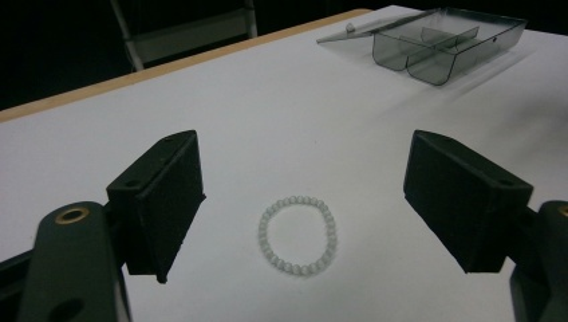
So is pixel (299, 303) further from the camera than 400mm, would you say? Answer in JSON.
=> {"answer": false}
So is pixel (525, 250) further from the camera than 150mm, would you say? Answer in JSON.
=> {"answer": false}
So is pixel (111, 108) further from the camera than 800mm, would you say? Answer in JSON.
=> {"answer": false}
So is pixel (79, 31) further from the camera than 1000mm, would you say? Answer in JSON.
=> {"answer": true}
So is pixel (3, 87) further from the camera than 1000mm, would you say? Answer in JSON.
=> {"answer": true}
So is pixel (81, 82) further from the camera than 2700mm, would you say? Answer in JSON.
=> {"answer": false}
